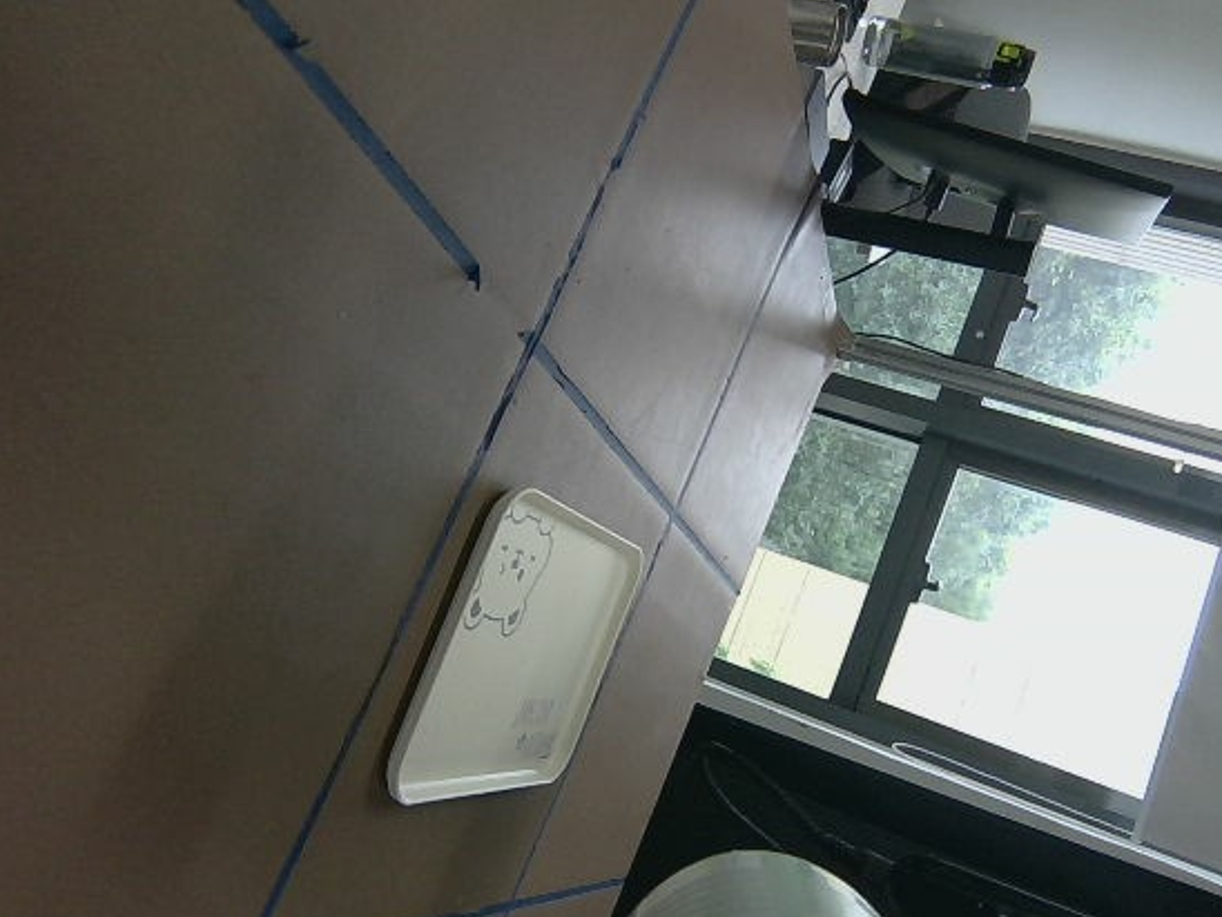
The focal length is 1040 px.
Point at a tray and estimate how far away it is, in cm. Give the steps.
Position in the image: (547, 587)
Edges: (465, 794), (577, 514)
Apparent size = sqrt((577 - 465)**2 + (794 - 514)**2) = 302 px
Physical size ~ 22.2 cm
Depth = focal length * physical size / apparent size = 1040 * 22.2 / 302 = 76.5 cm
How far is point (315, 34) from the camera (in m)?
0.411
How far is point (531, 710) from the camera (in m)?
0.840
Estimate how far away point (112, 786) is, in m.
0.436
